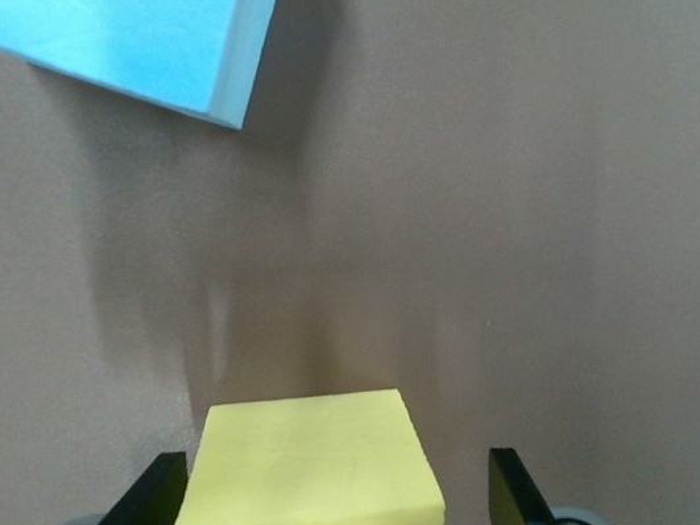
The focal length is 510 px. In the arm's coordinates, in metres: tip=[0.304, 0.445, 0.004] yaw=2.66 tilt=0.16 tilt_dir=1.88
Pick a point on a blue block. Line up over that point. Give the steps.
Blue block: pixel (133, 21)
Where the gripper would land: (337, 442)
Gap right in the image ~ -0.035 m
Gap up in the image ~ 0.117 m
Image right, in the arm's axes = (cos(yaw), sin(yaw)) = (cos(2.66), sin(2.66)) = (-0.886, 0.463)
Image up, in the arm's axes = (-sin(yaw), cos(yaw)) = (-0.463, -0.886)
Move = gap right * image right + gap up * image up = -0.035 * (-0.886, 0.463) + 0.117 * (-0.463, -0.886) = (-0.023, -0.120) m
Goal = tip + move = (0.304, 0.445) + (-0.023, -0.120) = (0.281, 0.325) m
Distance to move = sqrt((-0.023)**2 + (-0.120)**2) = 0.122 m
Lined up to begin with (within 0.02 m)? 0.122 >= 0.02, so no
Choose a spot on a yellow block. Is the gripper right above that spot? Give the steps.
Yellow block: pixel (305, 487)
Where the gripper would land: (337, 442)
Gap right in the image ~ -0.010 m
Gap up in the image ~ 0.019 m (as if seen from straight overhead; perspective puts the point's pixel below the landing spot)
Image right, in the arm's axes = (cos(yaw), sin(yaw)) = (cos(2.66), sin(2.66)) = (-0.886, 0.463)
Image up, in the arm's axes = (-sin(yaw), cos(yaw)) = (-0.463, -0.886)
Move = gap right * image right + gap up * image up = -0.010 * (-0.886, 0.463) + 0.019 * (-0.463, -0.886) = (0.000, -0.021) m
Goal = tip + move = (0.304, 0.445) + (0.000, -0.021) = (0.304, 0.424) m
Distance to move = sqrt(0.000**2 + (-0.021)**2) = 0.021 m
Lined up (within 0.02 m)? 0.021 >= 0.02, so no
